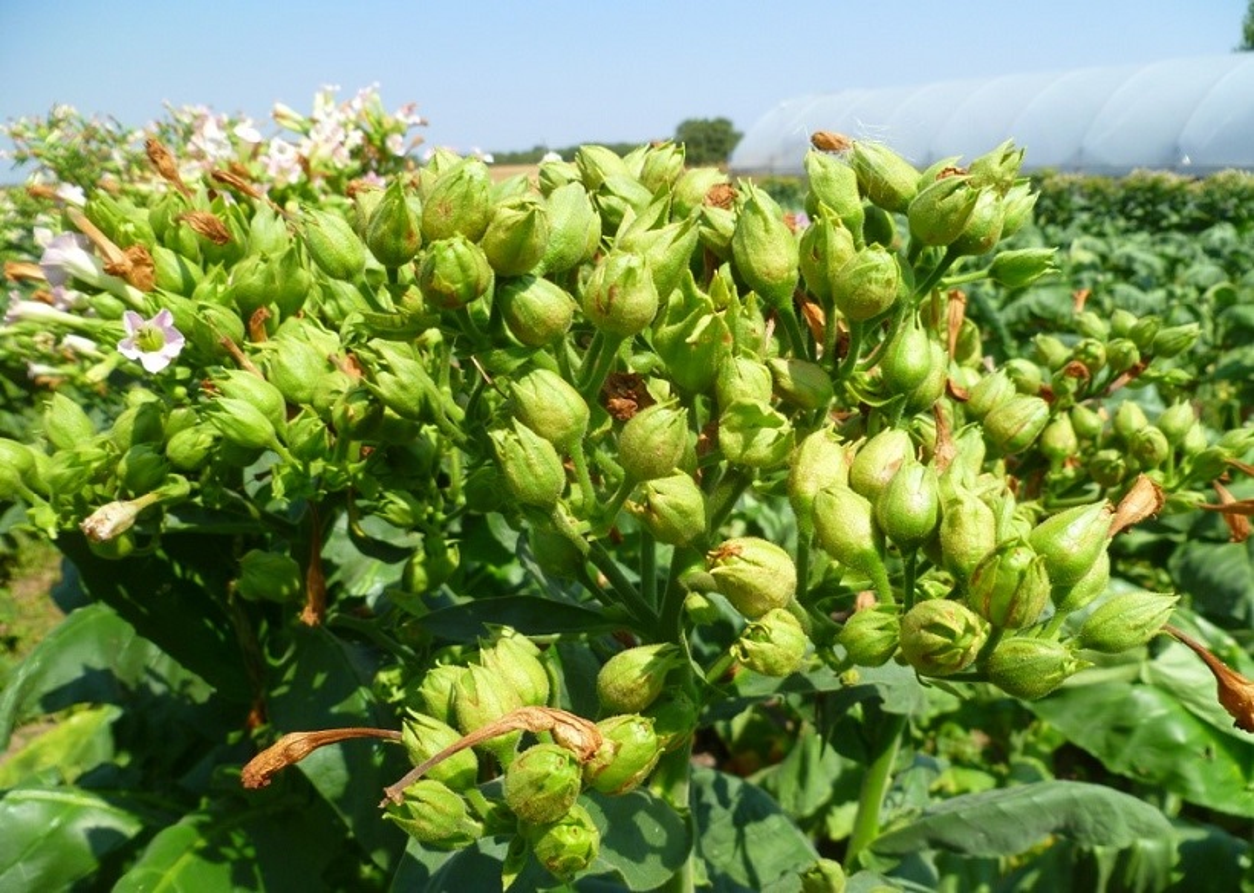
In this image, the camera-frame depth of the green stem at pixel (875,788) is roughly 17 inches.
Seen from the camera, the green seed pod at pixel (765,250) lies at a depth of 12 inches.
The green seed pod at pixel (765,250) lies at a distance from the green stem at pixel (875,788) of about 7 inches.
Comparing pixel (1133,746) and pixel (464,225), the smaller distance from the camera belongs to pixel (464,225).
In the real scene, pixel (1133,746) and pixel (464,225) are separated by 13 inches, point to point.
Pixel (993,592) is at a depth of 11 inches.
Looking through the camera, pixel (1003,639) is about 11 inches away.
